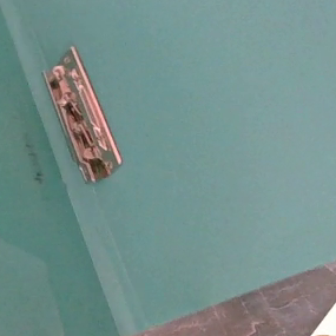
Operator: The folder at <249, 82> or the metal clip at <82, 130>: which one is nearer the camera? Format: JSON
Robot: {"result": "folder"}
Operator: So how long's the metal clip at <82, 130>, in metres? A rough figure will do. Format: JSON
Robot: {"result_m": 0.09}
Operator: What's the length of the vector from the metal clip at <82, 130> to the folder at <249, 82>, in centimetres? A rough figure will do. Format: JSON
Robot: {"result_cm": 13}
